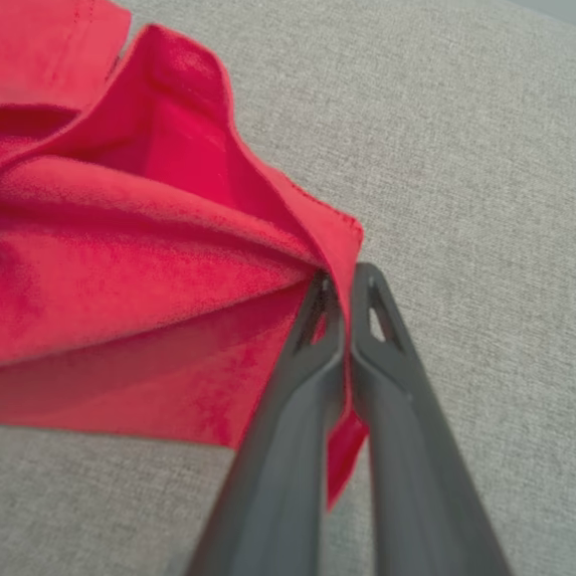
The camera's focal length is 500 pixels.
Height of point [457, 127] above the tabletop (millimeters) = 0
